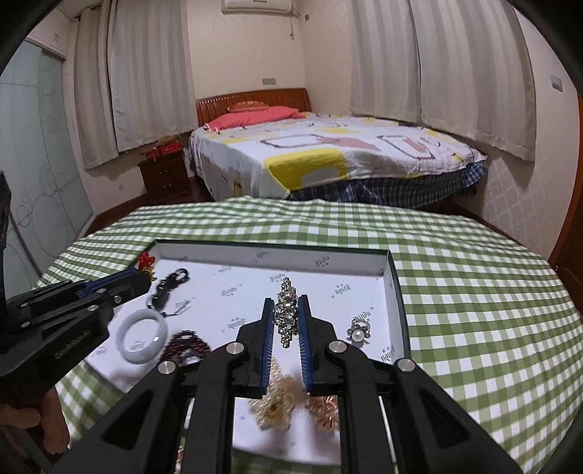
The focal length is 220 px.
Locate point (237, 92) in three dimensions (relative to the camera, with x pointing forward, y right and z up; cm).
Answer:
(204.5, -54.3, 180.0)

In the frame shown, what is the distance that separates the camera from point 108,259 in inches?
13.31

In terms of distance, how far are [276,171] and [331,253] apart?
0.993ft

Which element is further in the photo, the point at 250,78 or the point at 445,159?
the point at 250,78

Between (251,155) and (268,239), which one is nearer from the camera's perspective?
(268,239)

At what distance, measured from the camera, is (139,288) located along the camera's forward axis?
0.14 metres

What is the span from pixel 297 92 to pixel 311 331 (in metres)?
2.97

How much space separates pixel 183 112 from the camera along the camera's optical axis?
1820 millimetres

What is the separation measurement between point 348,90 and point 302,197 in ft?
6.69

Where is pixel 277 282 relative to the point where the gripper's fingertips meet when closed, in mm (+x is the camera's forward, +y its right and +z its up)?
(127, -9, -1)

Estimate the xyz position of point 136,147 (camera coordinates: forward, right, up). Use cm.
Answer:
(174.7, -152.9, 104.9)

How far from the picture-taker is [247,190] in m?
0.60

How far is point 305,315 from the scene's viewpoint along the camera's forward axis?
0.10 meters

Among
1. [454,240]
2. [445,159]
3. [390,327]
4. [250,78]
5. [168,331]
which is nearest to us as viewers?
[390,327]

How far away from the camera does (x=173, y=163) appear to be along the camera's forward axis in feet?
5.96

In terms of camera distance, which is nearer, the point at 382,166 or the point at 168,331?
the point at 168,331

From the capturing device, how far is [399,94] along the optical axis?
47.87 inches

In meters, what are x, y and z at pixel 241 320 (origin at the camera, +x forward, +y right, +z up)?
(0.217, -0.044, -0.072)

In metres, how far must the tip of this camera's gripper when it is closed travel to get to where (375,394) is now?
0.08

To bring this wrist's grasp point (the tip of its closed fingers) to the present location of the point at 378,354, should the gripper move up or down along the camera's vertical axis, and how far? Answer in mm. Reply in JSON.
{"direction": "down", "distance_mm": 56}

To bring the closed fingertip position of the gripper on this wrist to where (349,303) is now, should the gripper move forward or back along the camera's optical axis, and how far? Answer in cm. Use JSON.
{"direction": "forward", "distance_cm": 9.1}

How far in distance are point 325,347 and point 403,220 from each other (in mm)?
389

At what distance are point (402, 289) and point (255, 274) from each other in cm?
17.7

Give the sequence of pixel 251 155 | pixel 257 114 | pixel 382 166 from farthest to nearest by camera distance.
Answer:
pixel 257 114, pixel 382 166, pixel 251 155

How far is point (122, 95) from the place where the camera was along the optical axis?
1356 mm

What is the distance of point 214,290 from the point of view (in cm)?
25.4

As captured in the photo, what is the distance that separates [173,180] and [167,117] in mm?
719
